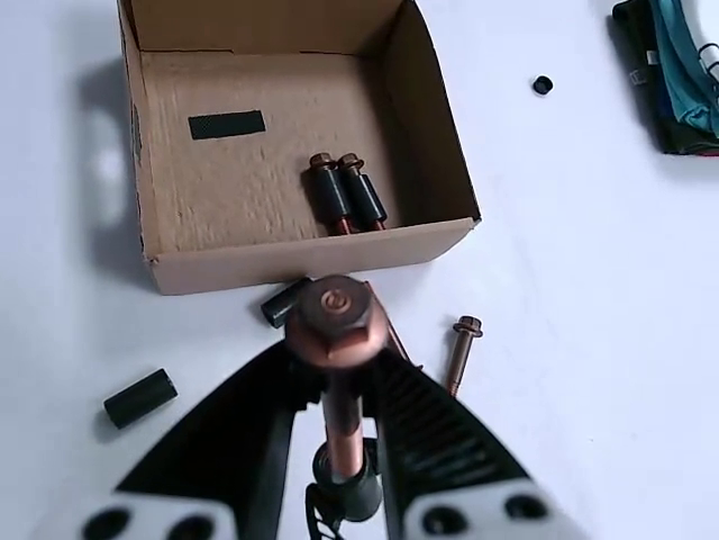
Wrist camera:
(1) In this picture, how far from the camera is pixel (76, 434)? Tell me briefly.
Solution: 27.0 cm or so.
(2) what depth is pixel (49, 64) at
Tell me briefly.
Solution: Close to 33.6 cm.
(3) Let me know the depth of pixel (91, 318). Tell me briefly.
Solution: About 29.0 cm.
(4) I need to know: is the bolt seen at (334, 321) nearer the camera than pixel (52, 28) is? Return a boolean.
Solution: True
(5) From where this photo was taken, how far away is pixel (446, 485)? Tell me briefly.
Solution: Roughly 8.5 cm.
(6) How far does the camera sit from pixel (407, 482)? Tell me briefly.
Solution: Somewhere near 8.6 cm.
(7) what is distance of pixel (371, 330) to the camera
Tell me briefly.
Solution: Looks like 11.3 cm.
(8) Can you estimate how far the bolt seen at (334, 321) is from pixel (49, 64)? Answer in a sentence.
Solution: I'd say 33.4 cm.
